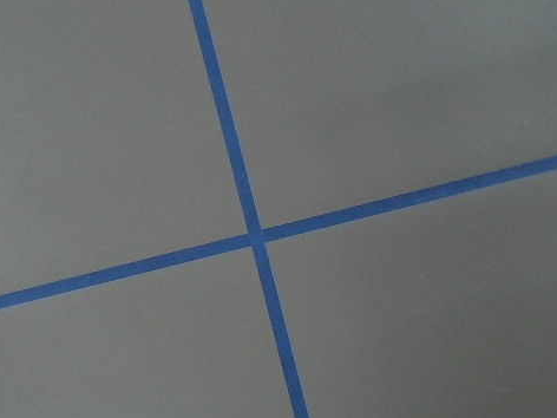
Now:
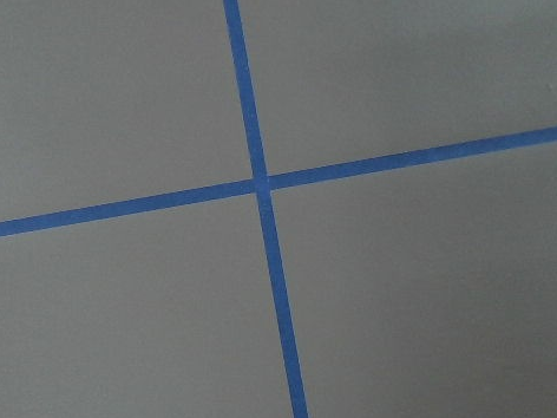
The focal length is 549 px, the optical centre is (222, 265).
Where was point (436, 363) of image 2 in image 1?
[437, 396]
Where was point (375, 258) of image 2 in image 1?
[370, 299]
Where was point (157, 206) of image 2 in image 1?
[160, 265]
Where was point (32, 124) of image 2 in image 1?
[39, 199]
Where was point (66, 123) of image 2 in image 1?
[70, 195]
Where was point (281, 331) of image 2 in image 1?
[285, 376]
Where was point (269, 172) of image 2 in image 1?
[263, 226]
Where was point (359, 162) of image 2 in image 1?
[346, 210]
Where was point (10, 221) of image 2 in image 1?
[24, 290]
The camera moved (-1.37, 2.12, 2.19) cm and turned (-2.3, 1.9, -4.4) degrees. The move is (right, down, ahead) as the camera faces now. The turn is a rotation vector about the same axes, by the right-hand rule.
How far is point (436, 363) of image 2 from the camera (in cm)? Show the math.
Match in image 1: (437, 396)
Lens distortion: small
With the camera's turn undone = (437, 396) rotated by (2.3, -1.9, 4.4) degrees = (405, 387)
Shift in x = 405 - 436 = -31 px
Pixels from centre = 405 - 222 = 183 px
Depth = (focal length * move right - pixels from centre * move ahead) / shift = (549 * (-1.37) - 183 * 2.19) / (-31) = (-752.13 - 400.77) / (-31) = -1152.9 / (-31) = 37.2 cm
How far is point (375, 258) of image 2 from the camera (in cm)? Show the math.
Match in image 1: (370, 299)
Lens distortion: small
With the camera's turn undone = (370, 299) rotated by (2.3, -1.9, 4.4) degrees = (348, 287)
Shift in y = 287 - 258 = 29 px
Pixels from centre = 287 - 265 = 22 px
Depth = (focal length * move down - pixels from centre * move ahead) / shift = (549 * 2.12 - 22 * 2.19) / 29 = (1163.88 - 48.18) / 29 = 1115.7 / 29 = 38.5 cm
